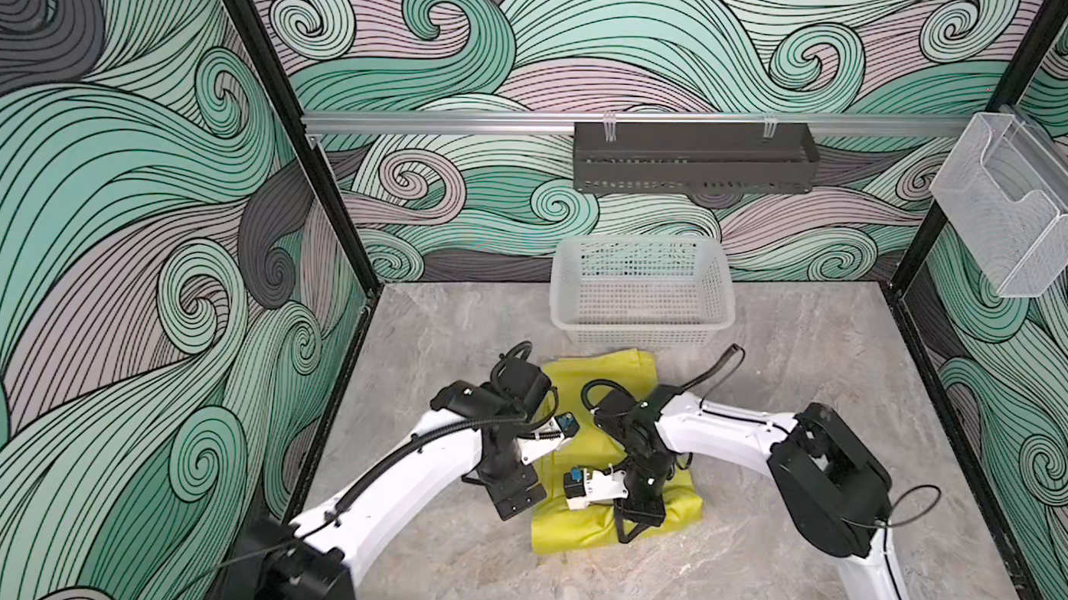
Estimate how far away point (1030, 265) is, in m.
0.785
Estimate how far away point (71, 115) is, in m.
0.585
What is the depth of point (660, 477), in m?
0.790
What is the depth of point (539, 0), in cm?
84.0
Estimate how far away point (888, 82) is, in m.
0.934
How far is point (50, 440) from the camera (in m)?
0.558
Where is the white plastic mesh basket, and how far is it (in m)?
(672, 288), 1.215 m
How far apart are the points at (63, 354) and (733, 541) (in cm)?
87.1
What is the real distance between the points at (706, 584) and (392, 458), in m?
0.545
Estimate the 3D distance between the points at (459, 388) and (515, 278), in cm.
68.2
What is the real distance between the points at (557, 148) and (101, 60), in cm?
62.2
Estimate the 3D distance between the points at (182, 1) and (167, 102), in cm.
14.8
